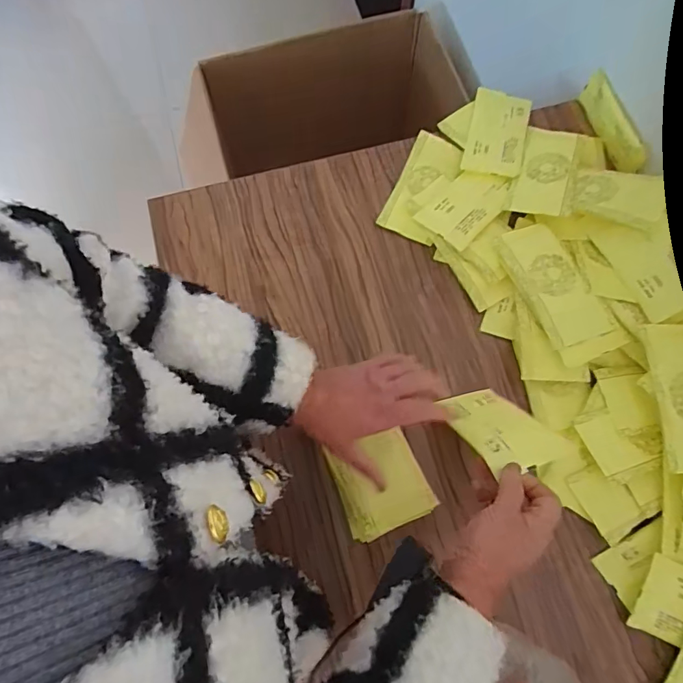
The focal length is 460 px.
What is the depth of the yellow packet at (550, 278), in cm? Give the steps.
Edges: (517, 228), (590, 340)
Actual size ≈ 17.6 cm
Size in pixels = √((590 − 517)² + (340 − 228)²) = 134 px
Depth = focal length × actual size / size in pixels = 460 × 17.6 / 134 = 60.4 cm
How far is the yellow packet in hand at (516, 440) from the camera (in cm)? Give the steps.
Edges: (441, 402), (573, 449)
Actual size ≈ 15.6 cm
Size in pixels = √((573 − 441)² + (449 − 402)²) = 140 px
Depth = focal length × actual size / size in pixels = 460 × 15.6 / 140 = 51.3 cm
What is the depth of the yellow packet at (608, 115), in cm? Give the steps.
Edges: (590, 76), (641, 171)
Actual size ≈ 16.7 cm
Size in pixels = √((641 − 590)² + (171 − 76)²) = 108 px
Depth = focal length × actual size / size in pixels = 460 × 16.7 / 108 = 71.1 cm
